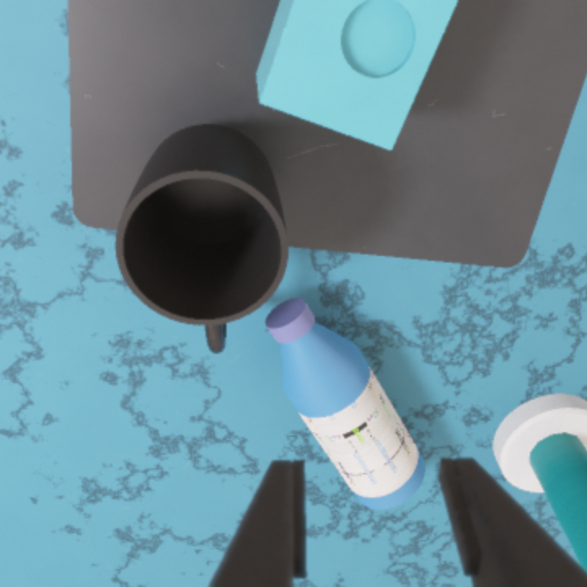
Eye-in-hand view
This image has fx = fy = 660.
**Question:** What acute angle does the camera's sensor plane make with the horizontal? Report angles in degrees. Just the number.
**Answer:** 30

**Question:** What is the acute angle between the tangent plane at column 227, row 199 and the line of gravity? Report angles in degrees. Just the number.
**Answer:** 90

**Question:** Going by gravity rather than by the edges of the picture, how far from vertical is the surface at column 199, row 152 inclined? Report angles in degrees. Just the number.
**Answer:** 1

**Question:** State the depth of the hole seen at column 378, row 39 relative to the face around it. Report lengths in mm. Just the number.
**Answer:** 6

